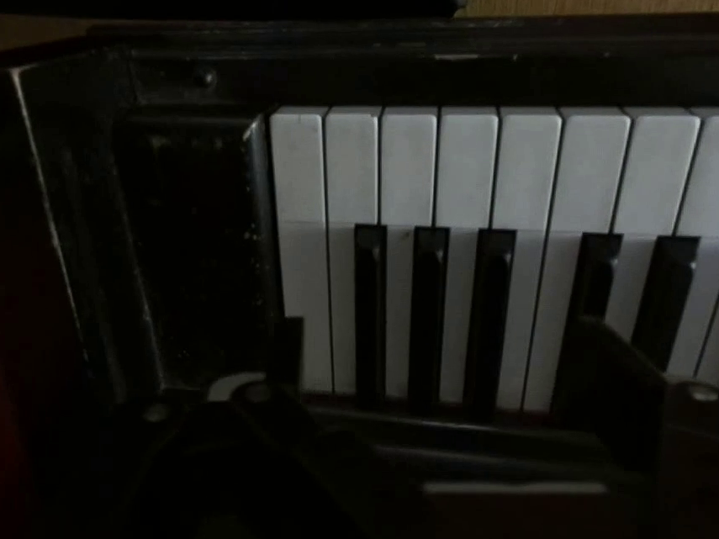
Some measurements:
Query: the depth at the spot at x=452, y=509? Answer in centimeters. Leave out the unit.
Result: 8.5
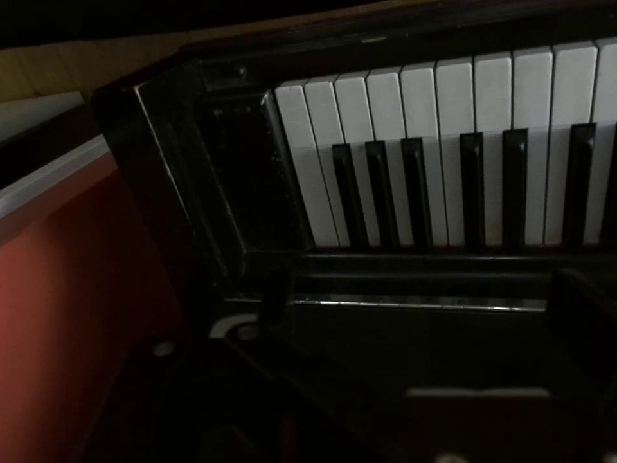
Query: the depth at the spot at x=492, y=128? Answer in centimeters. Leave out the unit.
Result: 31.6
